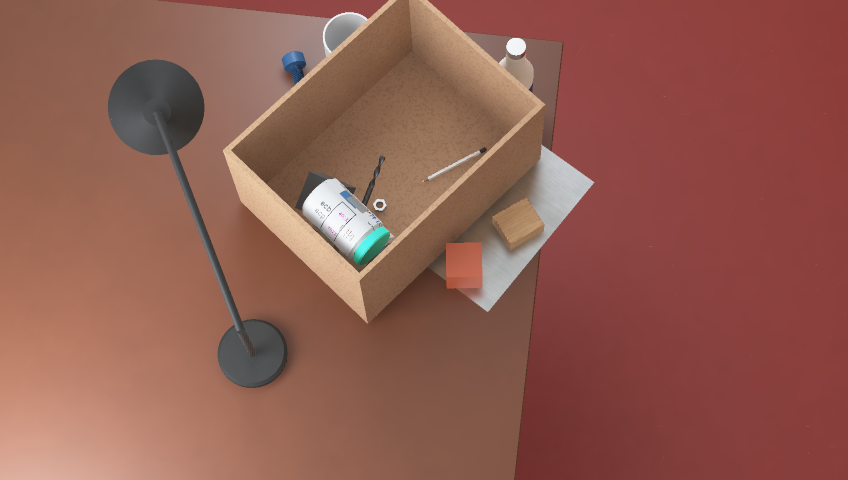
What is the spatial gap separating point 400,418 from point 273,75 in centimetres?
63.5

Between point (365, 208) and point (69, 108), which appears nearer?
point (365, 208)

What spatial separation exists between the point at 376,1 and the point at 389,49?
0.917 meters

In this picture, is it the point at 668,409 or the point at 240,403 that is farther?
the point at 668,409

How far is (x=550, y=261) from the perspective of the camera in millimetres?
3582

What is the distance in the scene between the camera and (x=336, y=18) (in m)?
2.889

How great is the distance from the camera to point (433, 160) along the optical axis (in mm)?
2913

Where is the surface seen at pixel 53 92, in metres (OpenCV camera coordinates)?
(-0.627, -0.250, 2.977)

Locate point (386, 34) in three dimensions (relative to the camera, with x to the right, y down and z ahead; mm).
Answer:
(-61, -332, 2841)

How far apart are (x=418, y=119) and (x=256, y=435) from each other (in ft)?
1.949

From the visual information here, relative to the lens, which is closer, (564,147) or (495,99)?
(495,99)

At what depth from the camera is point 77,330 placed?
9.297 ft

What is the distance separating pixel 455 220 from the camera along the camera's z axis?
278.4 centimetres

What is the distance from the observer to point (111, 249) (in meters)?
2.879

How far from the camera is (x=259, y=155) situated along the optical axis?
279.6 cm

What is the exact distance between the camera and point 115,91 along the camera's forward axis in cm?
258.1

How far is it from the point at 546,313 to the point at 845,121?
756 mm
